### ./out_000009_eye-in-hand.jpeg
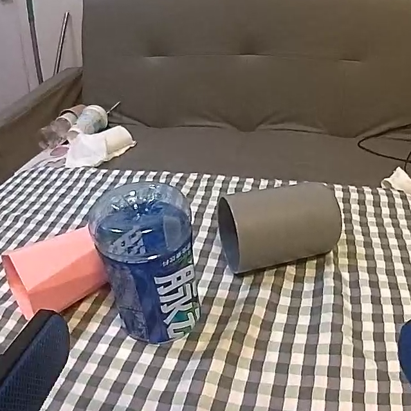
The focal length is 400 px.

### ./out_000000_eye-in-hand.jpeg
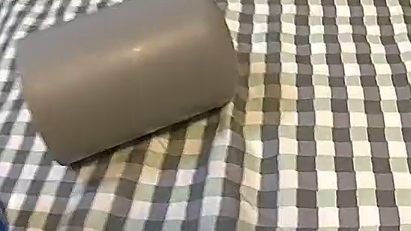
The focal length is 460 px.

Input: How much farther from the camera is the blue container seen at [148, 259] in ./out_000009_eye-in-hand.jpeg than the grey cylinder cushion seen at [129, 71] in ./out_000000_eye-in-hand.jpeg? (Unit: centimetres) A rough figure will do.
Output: 4 centimetres
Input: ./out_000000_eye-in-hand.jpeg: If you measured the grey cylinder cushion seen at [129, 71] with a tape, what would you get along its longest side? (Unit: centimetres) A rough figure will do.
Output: 10 centimetres
